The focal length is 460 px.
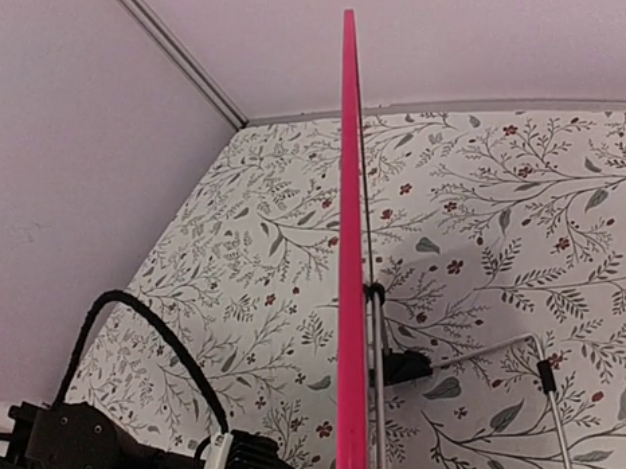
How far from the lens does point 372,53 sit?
616 millimetres

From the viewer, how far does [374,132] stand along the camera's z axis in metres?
0.653

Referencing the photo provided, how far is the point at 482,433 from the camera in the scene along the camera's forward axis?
12.43 inches

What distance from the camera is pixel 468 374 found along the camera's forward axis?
0.355 metres

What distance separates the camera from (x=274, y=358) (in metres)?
0.494

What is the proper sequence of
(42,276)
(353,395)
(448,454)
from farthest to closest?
(42,276) → (448,454) → (353,395)

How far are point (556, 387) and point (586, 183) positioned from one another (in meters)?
0.209

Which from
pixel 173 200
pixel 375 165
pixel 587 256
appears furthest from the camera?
pixel 173 200

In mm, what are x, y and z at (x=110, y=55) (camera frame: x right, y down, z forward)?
(-398, -350, 794)

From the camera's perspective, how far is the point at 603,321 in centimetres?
30.8

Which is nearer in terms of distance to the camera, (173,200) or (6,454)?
(6,454)

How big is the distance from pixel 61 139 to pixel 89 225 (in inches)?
6.84

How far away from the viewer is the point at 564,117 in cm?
45.8

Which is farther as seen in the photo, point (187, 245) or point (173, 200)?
point (173, 200)

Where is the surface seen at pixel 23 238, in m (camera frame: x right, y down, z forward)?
(-0.534, 0.002, 0.730)

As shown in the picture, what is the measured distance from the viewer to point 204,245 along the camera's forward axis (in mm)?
732

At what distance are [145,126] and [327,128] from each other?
38.6 cm

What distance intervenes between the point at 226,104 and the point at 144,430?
0.682 metres

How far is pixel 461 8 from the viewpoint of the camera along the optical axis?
0.470 m

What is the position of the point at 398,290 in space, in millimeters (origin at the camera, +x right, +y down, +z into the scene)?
(86, 57, 454)

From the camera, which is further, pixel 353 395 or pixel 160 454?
pixel 160 454

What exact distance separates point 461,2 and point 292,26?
28.3 centimetres

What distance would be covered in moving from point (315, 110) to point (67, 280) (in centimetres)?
56.7
